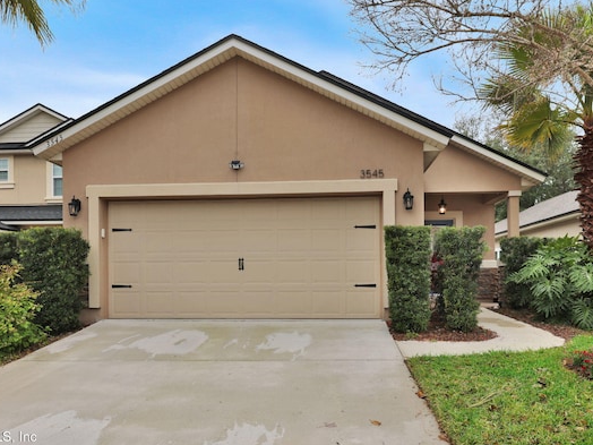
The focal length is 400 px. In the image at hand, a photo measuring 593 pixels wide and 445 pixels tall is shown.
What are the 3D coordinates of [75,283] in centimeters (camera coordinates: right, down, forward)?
(-398, 110, 707)

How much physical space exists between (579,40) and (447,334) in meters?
4.52

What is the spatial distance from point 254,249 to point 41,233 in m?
3.71

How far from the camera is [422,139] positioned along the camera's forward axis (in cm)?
751

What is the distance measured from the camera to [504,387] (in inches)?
169

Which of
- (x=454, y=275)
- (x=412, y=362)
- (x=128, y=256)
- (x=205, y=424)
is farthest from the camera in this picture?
(x=128, y=256)

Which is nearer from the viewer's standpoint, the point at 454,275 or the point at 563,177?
the point at 454,275

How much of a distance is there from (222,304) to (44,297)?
3070 millimetres

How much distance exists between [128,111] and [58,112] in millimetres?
9215

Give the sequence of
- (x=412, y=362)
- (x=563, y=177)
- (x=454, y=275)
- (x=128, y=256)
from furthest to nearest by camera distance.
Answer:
(x=563, y=177) > (x=128, y=256) > (x=454, y=275) > (x=412, y=362)

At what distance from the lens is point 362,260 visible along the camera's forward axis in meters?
7.77

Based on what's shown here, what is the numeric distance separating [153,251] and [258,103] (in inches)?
141

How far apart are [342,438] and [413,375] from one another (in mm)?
1759

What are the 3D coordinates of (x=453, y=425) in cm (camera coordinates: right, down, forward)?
(131, 170, 350)

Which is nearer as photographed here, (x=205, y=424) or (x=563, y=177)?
(x=205, y=424)

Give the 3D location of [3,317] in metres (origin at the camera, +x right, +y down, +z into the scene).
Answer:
(-4.11, 1.33, 5.47)

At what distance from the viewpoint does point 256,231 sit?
312 inches

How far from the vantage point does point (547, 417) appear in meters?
3.61

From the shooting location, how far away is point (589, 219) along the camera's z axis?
8126mm

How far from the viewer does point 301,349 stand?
5900 mm

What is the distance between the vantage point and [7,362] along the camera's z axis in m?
5.38

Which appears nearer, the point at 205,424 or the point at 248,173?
the point at 205,424

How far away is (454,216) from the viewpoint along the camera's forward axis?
1336 cm
